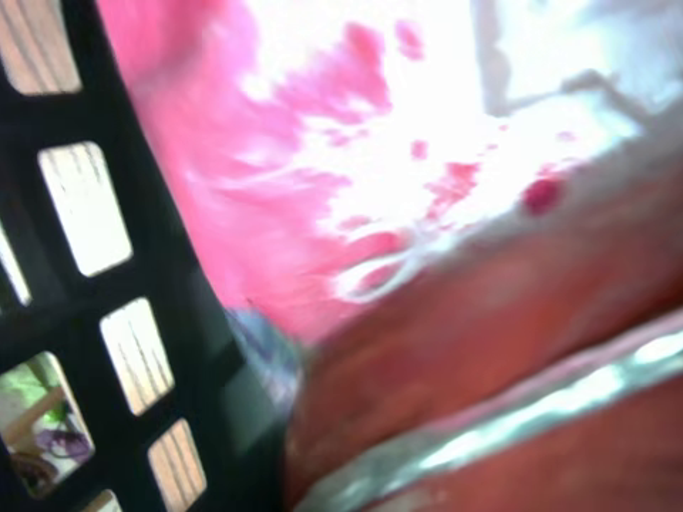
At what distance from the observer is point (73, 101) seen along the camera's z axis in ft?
0.298

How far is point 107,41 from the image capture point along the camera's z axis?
0.314 feet

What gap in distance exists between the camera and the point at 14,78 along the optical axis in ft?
0.270

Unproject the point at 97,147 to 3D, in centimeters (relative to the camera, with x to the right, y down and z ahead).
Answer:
(-4.8, -2.1, 9.6)

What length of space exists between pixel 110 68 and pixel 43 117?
0.058 ft

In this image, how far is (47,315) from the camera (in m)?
0.089

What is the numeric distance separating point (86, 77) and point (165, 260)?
40 millimetres

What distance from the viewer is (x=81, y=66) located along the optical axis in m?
0.092

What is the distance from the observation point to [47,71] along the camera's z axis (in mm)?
87

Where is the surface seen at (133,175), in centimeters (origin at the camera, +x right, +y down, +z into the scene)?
(-4.4, -1.7, 10.2)

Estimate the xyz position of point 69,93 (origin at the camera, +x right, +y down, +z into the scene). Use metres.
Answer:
(-0.050, -0.030, 0.090)

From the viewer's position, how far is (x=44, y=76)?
8.7 centimetres

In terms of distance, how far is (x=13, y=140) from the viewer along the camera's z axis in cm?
8.2

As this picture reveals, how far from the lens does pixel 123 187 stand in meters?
0.101
